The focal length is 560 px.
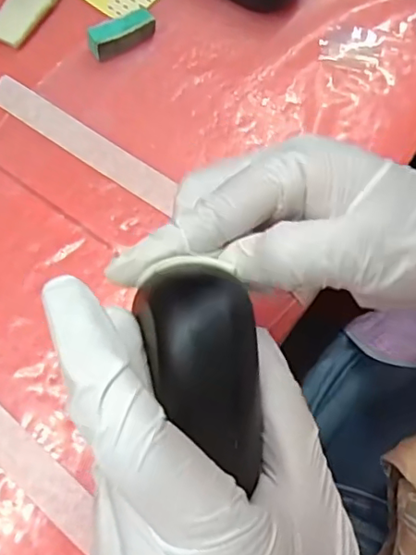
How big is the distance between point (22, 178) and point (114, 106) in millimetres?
68

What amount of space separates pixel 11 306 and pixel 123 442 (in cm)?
18.4

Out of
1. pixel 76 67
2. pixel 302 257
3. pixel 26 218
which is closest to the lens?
pixel 302 257

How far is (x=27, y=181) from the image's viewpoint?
1.033ft

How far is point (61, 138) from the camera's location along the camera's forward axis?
32.3 cm

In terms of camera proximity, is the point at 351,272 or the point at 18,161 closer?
the point at 351,272

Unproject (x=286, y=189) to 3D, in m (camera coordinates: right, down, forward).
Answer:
(0.027, -0.030, 0.192)

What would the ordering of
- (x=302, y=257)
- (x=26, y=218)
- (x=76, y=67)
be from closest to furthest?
(x=302, y=257) < (x=26, y=218) < (x=76, y=67)

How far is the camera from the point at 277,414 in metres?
0.179

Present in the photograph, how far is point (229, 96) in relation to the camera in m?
0.337

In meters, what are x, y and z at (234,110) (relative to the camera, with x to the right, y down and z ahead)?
(0.016, -0.100, 0.334)

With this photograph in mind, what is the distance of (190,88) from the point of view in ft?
1.112

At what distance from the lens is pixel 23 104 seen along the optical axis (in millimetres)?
329

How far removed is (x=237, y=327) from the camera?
0.537 ft

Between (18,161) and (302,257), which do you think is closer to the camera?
(302,257)

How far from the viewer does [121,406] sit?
0.431ft

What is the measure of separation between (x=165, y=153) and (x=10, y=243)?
0.100 m

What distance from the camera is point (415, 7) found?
14.47 inches

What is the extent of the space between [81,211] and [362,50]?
0.204 meters

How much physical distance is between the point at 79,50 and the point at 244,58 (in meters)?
0.102

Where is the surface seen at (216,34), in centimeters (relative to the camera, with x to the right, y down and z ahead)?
(0.6, -15.3, 35.1)
